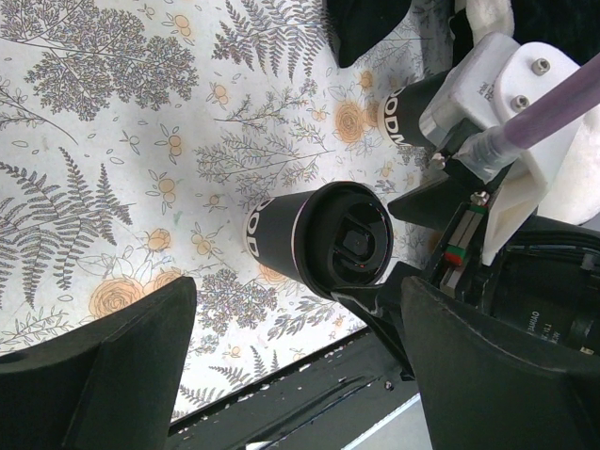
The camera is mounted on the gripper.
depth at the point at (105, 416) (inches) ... 3
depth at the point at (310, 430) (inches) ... 17
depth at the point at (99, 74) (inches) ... 12
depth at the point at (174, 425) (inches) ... 14
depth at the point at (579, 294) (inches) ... 7
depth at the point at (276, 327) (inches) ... 16
